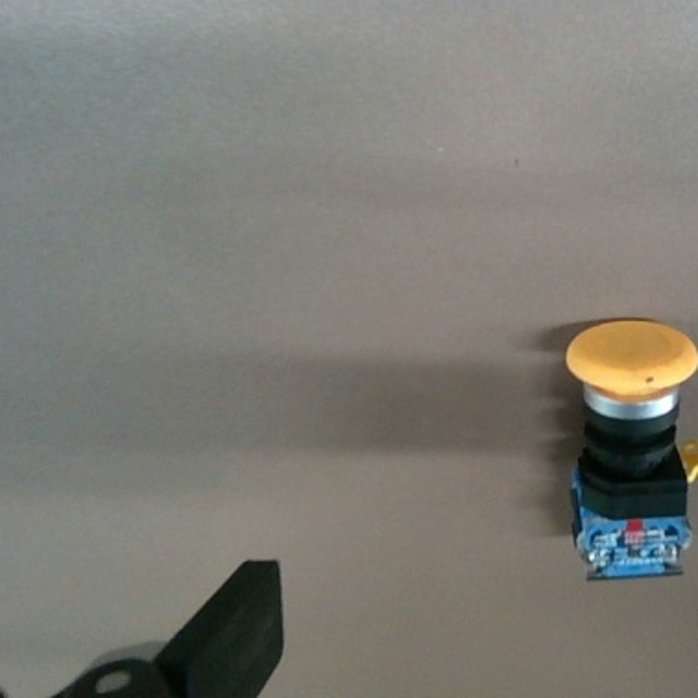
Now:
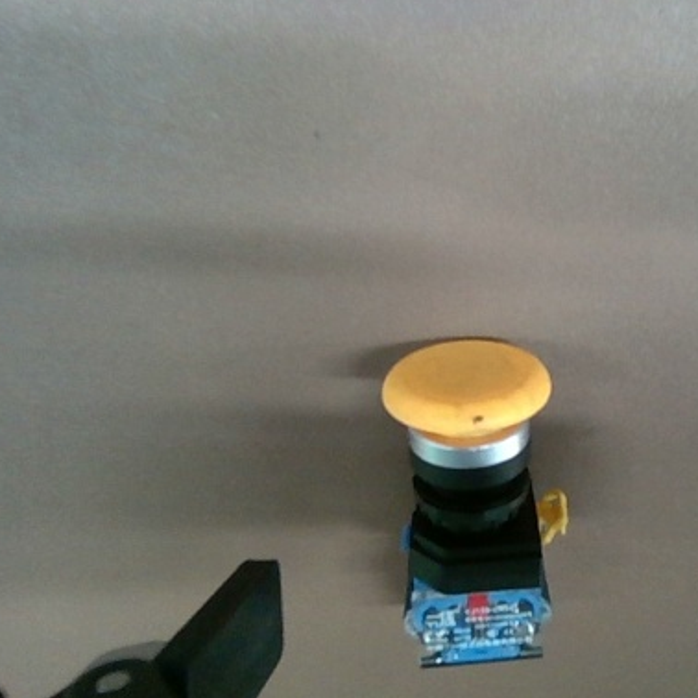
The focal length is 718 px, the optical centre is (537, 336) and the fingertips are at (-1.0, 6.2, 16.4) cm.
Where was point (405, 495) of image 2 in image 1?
[577, 439]
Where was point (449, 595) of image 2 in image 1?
[612, 521]
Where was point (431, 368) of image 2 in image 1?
[604, 341]
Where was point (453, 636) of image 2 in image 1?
[613, 554]
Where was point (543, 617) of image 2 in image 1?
[686, 541]
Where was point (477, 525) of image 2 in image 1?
[638, 465]
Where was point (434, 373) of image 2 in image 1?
[608, 345]
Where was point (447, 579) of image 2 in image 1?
[612, 507]
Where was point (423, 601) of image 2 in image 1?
[591, 525]
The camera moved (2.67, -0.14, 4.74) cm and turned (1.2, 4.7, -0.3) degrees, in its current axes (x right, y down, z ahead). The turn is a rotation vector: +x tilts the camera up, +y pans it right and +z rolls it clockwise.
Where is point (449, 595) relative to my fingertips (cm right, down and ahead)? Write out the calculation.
Same point in image 1: (612, 521)
Lens distortion: small
With the camera's turn undone = (612, 521) rotated by (-1.2, -4.7, 0.3) degrees = (552, 536)
Disparity in x = 552 - 449 = 103 px
Pixels from centre = 552 - 537 = 15 px
Depth = (focal length * move right - pixels from centre * move ahead) / disparity = (718 * 2.67 - 15 * 4.74) / 103 = (1917.06 - 71.1) / 103 = 1845.96 / 103 = 17.9 cm
Right of the camera = (x - centre x) * depth / focal length = (449 - 537) * 17.9 / 718 = -2.2 cm
Down from the camera = (y - centre y) * depth / focal length = (595 - 336) * 17.9 / 718 = 6.5 cm
From the fingertips = (right, down, depth) - fingertips = (-2.2, 6.5, 17.9) - (-1.0, 6.2, 16.4) = (-1.2, 0.3, 1.5) cm
Between the fingers? no
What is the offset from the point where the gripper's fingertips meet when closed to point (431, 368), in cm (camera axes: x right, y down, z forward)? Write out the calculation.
Same point in image 1: (604, 341)
Lens distortion: small
With the camera's turn undone = (604, 341) rotated by (-1.2, -4.7, 0.3) degrees = (545, 356)
Disparity in x = 545 - 431 = 114 px
Pixels from centre = 545 - 537 = 8 px
Depth = (focal length * move right - pixels from centre * move ahead) / disparity = (718 * 2.67 - 8 * 4.74) / 114 = (1917.06 - 37.92) / 114 = 1879.14 / 114 = 16.5 cm
Right of the camera = (x - centre x) * depth / focal length = (431 - 537) * 16.5 / 718 = -2.4 cm
Down from the camera = (y - centre y) * depth / focal length = (368 - 336) * 16.5 / 718 = 0.7 cm
From the fingertips = (right, down, depth) - fingertips = (-2.4, 0.7, 16.5) - (-1.0, 6.2, 16.4) = (-1.4, -5.5, 0.1) cm
Between the fingers? no
